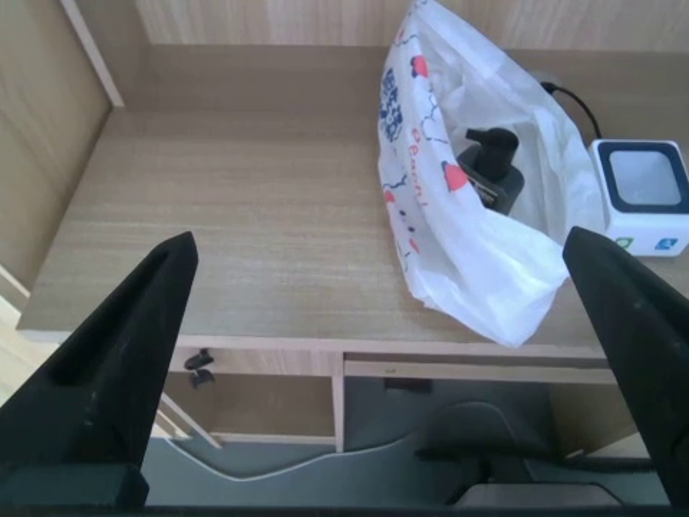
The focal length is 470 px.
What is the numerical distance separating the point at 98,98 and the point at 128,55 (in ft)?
0.259

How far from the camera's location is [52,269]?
479mm

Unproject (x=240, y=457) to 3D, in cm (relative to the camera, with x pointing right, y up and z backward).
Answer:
(-22.7, -42.9, -102.1)

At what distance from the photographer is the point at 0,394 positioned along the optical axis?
2.655 feet

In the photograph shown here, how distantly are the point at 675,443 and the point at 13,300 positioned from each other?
1.865 feet

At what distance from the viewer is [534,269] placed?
36.4cm

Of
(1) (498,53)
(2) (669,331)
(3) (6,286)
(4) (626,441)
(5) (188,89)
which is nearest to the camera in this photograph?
(2) (669,331)

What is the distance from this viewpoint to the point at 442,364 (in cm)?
54.0

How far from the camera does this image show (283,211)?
52.3 cm

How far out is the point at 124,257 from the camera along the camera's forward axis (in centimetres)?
48.7

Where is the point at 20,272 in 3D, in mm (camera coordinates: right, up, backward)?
(-333, -14, -483)

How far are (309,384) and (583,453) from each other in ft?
1.857

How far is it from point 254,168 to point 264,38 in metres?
0.243

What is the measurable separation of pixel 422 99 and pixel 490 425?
859mm

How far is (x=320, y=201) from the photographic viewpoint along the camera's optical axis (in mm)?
533

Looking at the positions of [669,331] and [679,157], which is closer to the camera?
[669,331]

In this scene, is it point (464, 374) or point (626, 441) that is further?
point (626, 441)

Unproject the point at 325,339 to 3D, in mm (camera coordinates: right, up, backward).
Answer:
(-19, -75, -439)

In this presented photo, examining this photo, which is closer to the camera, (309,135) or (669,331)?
(669,331)

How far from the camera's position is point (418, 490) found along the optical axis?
0.998 meters

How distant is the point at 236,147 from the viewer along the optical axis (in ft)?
1.903

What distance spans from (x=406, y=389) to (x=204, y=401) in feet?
1.529

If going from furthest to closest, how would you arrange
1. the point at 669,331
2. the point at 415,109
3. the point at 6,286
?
the point at 6,286 → the point at 415,109 → the point at 669,331
